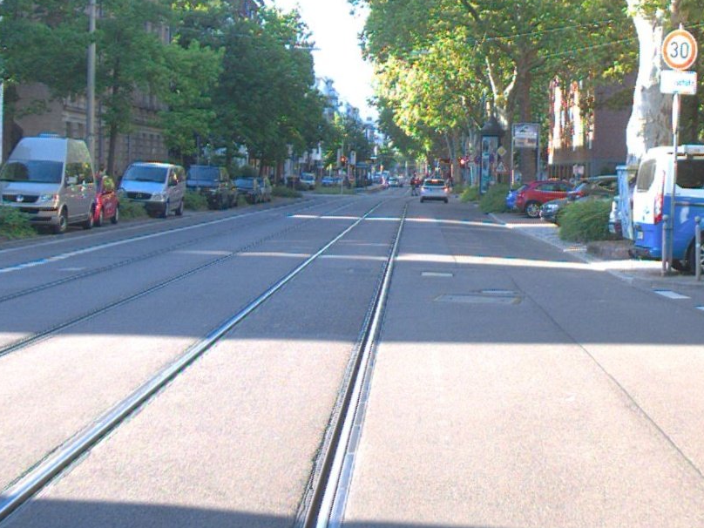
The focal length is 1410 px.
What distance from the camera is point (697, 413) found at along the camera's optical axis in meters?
9.05

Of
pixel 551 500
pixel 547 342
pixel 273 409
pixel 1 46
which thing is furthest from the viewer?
pixel 1 46

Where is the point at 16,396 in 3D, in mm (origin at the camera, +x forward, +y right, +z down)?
(9859, -2273, 852)

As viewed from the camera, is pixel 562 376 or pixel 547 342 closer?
pixel 562 376

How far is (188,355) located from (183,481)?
509cm

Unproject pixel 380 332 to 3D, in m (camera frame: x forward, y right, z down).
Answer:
(13.93, 0.28, 0.64)

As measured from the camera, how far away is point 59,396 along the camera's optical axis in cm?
986

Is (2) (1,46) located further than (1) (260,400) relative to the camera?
Yes

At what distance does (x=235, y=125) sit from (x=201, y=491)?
69.9 m

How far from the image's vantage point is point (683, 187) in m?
22.7

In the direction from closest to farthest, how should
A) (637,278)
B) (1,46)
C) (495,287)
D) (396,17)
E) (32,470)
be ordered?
1. (32,470)
2. (495,287)
3. (637,278)
4. (1,46)
5. (396,17)

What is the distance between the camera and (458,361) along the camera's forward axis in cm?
1170

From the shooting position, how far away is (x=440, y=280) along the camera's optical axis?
21.3m

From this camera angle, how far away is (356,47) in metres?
73.4

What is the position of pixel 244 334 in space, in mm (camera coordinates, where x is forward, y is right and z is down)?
(13764, -1032, 637)

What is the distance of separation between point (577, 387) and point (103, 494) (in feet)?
14.1

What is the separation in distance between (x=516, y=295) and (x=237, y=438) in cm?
1065

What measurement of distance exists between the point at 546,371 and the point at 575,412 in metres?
2.02

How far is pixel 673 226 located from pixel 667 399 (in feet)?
43.2

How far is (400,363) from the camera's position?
38.3 ft

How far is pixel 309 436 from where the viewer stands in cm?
843

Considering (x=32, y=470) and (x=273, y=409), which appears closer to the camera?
(x=32, y=470)

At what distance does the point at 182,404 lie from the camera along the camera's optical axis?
970cm
